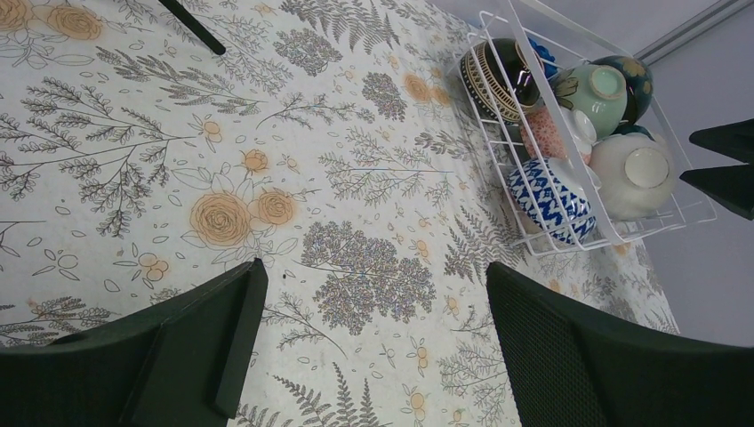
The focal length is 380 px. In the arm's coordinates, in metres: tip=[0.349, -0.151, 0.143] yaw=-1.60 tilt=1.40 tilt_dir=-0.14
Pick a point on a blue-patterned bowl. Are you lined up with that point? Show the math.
Blue-patterned bowl: pixel (577, 206)
Spot straight below the gripper: (257, 326)
Offset right in the image ~ 0.290 m
Offset up in the image ~ 0.148 m
Image right, in the arm's axes = (cos(yaw), sin(yaw)) = (cos(-1.60), sin(-1.60)) = (-0.029, -1.000)
Image up, in the arm's axes = (-sin(yaw), cos(yaw)) = (1.000, -0.029)
Move = offset right * image right + offset up * image up = 0.290 * (-0.029, -1.000) + 0.148 * (1.000, -0.029) = (0.140, -0.294) m
New position = tip + move = (0.349, -0.151) + (0.140, -0.294) = (0.489, -0.445) m
Distance to move = sqrt(0.140**2 + (-0.294)**2) = 0.326 m
Lined up (within 0.02 m)? 0.326 >= 0.02, so no
